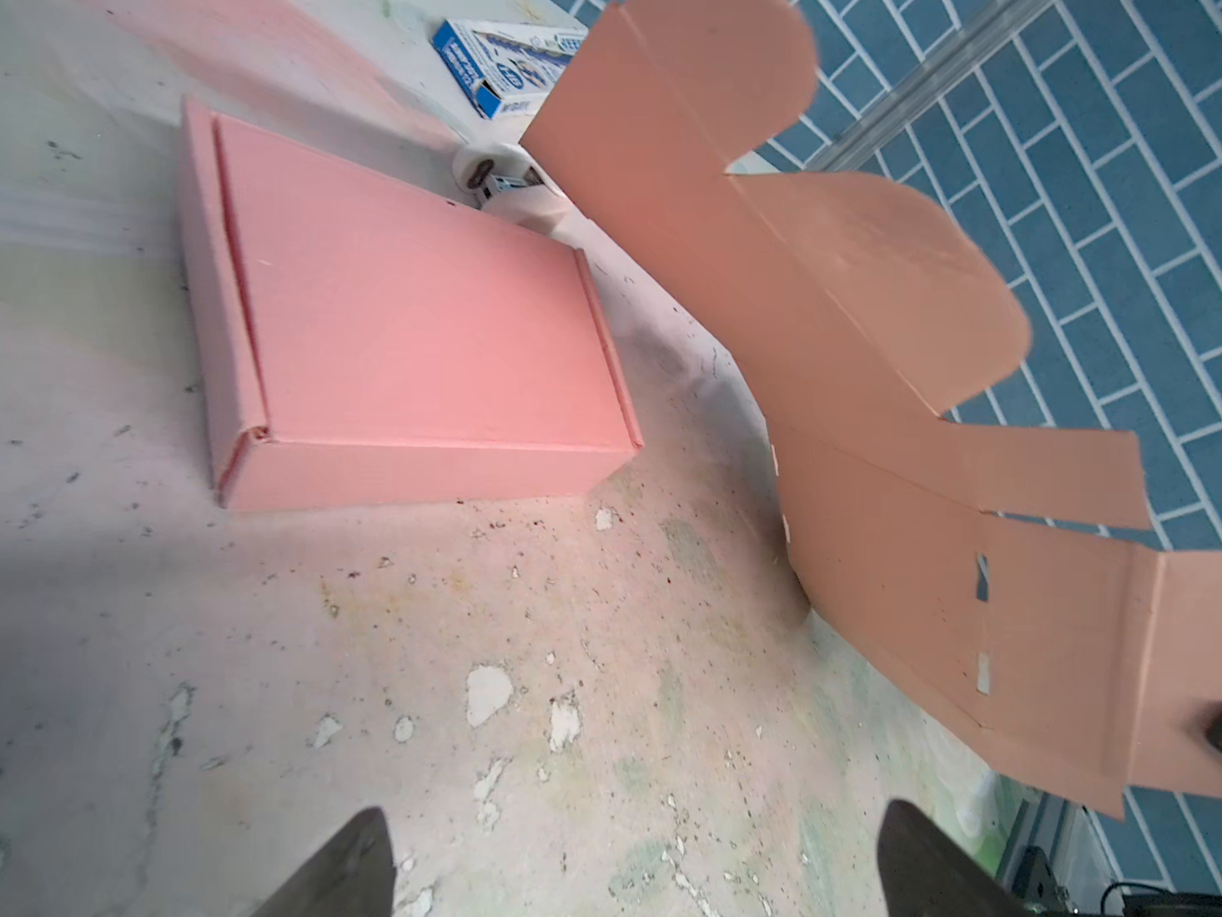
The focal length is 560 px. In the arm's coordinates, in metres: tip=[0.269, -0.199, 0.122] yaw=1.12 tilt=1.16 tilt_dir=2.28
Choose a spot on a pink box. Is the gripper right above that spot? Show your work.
Pink box: pixel (410, 362)
Where the gripper would land: (361, 848)
Offset right in the picture ≈ -0.030 m (as if seen from straight overhead; perspective puts the point's pixel right of the landing spot)
Offset up in the picture ≈ 0.129 m
Picture right, in the arm's axes = (cos(yaw), sin(yaw)) = (cos(1.12), sin(1.12)) = (0.436, 0.900)
Picture up, in the arm's axes = (-sin(yaw), cos(yaw)) = (-0.900, 0.436)
Move = offset right × picture right + offset up × picture up = -0.030 × (0.436, 0.900) + 0.129 × (-0.900, 0.436) = (-0.129, 0.029) m
New position = tip + move = (0.269, -0.199) + (-0.129, 0.029) = (0.140, -0.170) m
Distance to move = √((-0.129)² + 0.029²) = 0.132 m
Lined up (within 0.02 m)? 0.132 ≥ 0.02, so no
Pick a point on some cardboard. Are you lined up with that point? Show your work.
Cardboard: pixel (1078, 657)
Where the gripper would land: (361, 848)
Offset right in the picture ≈ 0.173 m
Offset up in the picture ≈ 0.051 m
Picture right, in the arm's axes = (cos(yaw), sin(yaw)) = (cos(1.12), sin(1.12)) = (0.436, 0.900)
Picture up, in the arm's axes = (-sin(yaw), cos(yaw)) = (-0.900, 0.436)
Move = offset right × picture right + offset up × picture up = 0.173 × (0.436, 0.900) + 0.051 × (-0.900, 0.436) = (0.030, 0.178) m
New position = tip + move = (0.269, -0.199) + (0.030, 0.178) = (0.299, -0.021) m
Distance to move = √(0.030² + 0.178²) = 0.181 m
Lined up (within 0.02 m)? 0.181 ≥ 0.02, so no
